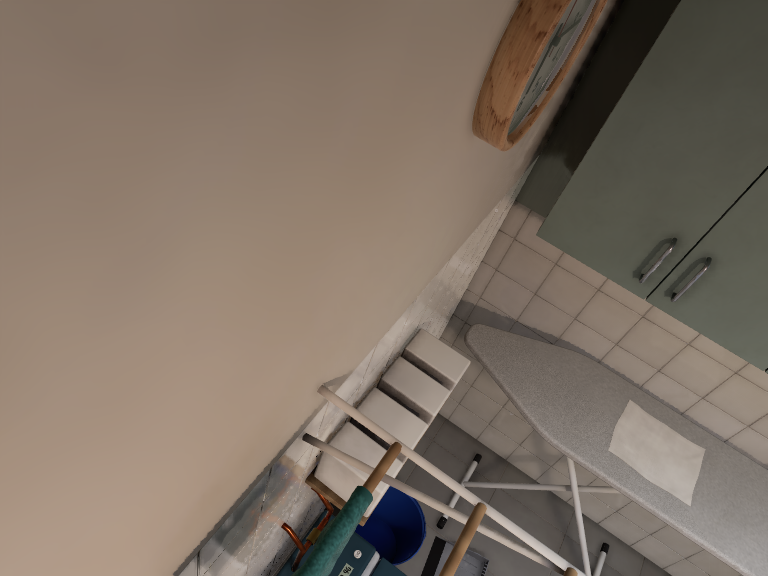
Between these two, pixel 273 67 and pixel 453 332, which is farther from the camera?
pixel 453 332

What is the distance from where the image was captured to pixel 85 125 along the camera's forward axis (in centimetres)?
21.4

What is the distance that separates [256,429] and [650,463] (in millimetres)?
1390

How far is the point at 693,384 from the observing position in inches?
71.20

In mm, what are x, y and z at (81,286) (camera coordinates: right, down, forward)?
(-139, -1, 264)

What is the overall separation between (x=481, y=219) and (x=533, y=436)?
133.3 centimetres

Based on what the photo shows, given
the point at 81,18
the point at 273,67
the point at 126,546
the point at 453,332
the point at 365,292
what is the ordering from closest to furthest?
the point at 81,18
the point at 273,67
the point at 126,546
the point at 365,292
the point at 453,332

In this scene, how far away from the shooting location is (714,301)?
4.180ft

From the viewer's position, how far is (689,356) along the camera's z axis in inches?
69.27

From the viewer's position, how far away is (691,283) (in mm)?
1239

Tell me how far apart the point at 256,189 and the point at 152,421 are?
19.0 centimetres

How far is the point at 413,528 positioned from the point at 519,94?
5.934 feet

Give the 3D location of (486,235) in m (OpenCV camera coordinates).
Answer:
(0.295, -0.151, 1.647)

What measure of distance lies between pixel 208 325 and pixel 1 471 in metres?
0.15

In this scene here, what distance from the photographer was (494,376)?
1736mm

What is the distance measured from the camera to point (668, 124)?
3.673ft

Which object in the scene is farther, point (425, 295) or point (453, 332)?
point (453, 332)

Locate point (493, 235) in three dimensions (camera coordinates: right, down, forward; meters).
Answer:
(0.349, -0.167, 1.823)

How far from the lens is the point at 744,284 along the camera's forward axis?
3.993ft

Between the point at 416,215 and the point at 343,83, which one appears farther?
the point at 416,215

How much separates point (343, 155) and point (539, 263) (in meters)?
1.52

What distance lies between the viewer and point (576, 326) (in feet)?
6.32

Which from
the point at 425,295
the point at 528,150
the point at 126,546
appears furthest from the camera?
the point at 528,150
